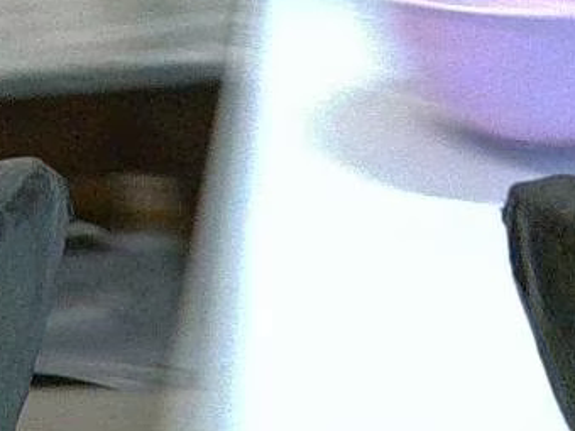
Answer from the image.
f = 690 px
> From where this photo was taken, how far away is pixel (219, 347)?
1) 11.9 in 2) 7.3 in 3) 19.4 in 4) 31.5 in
2) 7.3 in
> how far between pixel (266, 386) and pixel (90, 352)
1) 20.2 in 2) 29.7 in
2) 29.7 in
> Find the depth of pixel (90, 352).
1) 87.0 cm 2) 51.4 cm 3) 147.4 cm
1) 87.0 cm
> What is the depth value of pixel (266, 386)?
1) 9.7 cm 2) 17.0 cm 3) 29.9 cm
2) 17.0 cm
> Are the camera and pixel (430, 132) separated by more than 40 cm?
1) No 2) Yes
1) No
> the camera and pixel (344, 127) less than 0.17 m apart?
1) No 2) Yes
1) No
